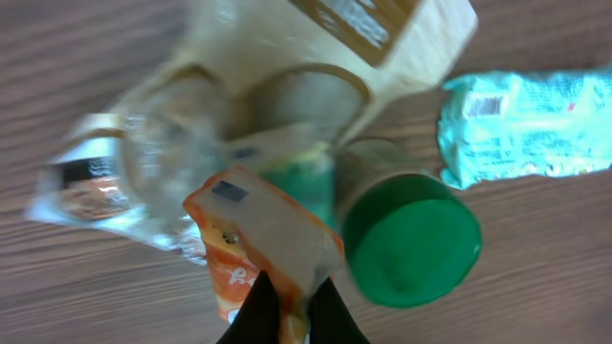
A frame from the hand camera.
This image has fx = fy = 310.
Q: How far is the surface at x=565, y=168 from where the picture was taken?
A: About 8.4 inches
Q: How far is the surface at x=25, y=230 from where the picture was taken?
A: About 7.9 inches
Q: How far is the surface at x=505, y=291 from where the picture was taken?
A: About 11.7 inches
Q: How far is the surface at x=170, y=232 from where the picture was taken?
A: About 7.3 inches
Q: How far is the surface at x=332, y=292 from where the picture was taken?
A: About 2.9 inches
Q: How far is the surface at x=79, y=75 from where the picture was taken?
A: About 6.6 inches
